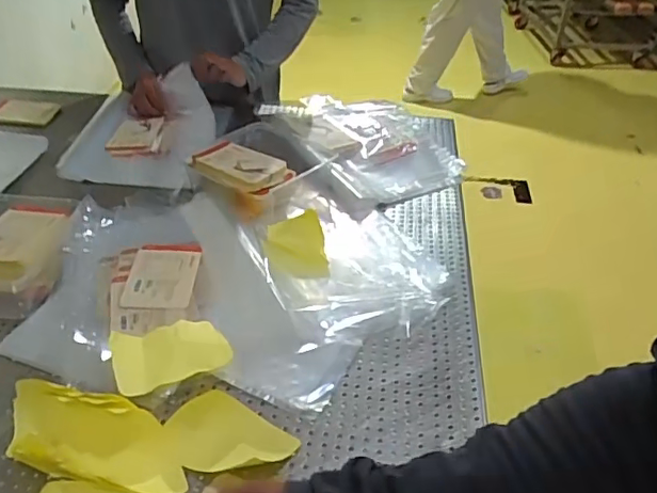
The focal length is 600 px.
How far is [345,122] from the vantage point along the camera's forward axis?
1.152 meters

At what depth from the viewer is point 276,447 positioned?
605mm

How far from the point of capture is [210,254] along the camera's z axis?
2.635ft

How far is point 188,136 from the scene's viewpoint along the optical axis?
1156 millimetres

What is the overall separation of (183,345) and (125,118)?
0.620 metres

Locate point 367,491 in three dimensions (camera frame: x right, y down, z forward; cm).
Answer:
(2.3, 14.7, 36.1)

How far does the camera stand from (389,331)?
69.5 centimetres

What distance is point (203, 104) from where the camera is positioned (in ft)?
3.755

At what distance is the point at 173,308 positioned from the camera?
719mm

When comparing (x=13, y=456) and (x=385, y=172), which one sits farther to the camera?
(x=385, y=172)

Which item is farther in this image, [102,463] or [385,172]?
[385,172]

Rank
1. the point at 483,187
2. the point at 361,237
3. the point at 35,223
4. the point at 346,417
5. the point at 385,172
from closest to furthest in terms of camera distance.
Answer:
the point at 346,417, the point at 35,223, the point at 361,237, the point at 385,172, the point at 483,187

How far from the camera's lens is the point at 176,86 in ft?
3.616

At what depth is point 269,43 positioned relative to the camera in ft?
4.173

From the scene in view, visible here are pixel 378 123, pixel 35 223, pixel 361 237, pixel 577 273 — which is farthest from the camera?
pixel 577 273

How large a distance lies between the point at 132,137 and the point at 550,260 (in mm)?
1842

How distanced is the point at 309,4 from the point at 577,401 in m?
1.080

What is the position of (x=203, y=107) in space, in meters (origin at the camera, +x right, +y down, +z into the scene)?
(-0.243, -0.269, 1.146)

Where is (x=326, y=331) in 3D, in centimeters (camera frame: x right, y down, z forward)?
(-0.2, 9.7, 68.8)

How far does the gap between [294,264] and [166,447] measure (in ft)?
1.003

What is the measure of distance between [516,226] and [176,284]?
204.9cm

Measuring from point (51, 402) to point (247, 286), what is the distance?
0.254 metres

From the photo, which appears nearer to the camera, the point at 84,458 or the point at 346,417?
the point at 84,458
